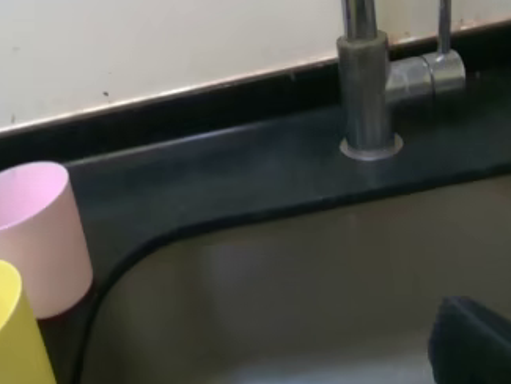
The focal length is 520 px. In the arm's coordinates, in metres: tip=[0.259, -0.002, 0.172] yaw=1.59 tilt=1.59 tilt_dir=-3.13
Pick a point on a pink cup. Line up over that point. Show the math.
Pink cup: pixel (21, 228)
Spot straight below the gripper: below the image
Error right in the image ~ -0.131 m
Error up in the image ~ 0.179 m
Image right, in the arm's axes = (cos(yaw), sin(yaw)) = (cos(1.59), sin(1.59)) = (-0.019, 1.000)
Image up, in the arm's axes = (-sin(yaw), cos(yaw)) = (-1.000, -0.019)
Move = error right * image right + error up * image up = -0.131 * (-0.019, 1.000) + 0.179 * (-1.000, -0.019) = (-0.177, -0.134) m
New position = tip + move = (0.259, -0.002) + (-0.177, -0.134) = (0.082, -0.136) m
Distance to move = sqrt((-0.177)**2 + (-0.134)**2) = 0.222 m
Lined up before moving (within 0.02 m)? 0.222 >= 0.02, so no
